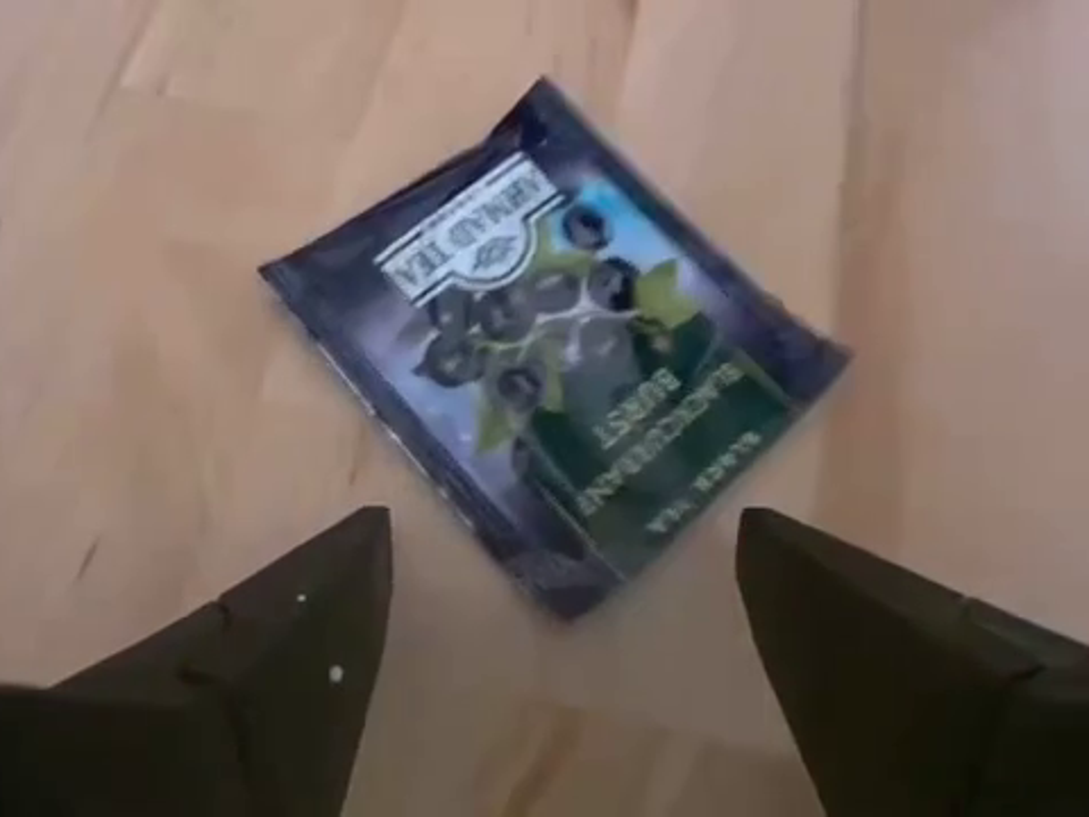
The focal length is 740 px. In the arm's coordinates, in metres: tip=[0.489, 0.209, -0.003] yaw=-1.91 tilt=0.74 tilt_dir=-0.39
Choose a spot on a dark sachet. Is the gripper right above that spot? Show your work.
Dark sachet: pixel (547, 432)
Where the gripper would land: (573, 541)
Offset right in the image ≈ -0.004 m
Offset up in the image ≈ 0.017 m
Image right, in the arm's axes = (cos(yaw), sin(yaw)) = (cos(-1.91), sin(-1.91)) = (-0.333, -0.943)
Image up, in the arm's axes = (-sin(yaw), cos(yaw)) = (0.943, -0.333)
Move = offset right × image right + offset up × image up = -0.004 × (-0.333, -0.943) + 0.017 × (0.943, -0.333) = (0.017, -0.002) m
Goal = tip + move = (0.489, 0.209) + (0.017, -0.002) = (0.506, 0.207) m
Length of the move = √(0.017² + (-0.002)²) = 0.017 m
Lined up (within 0.02 m)? 0.017 < 0.02, so yes
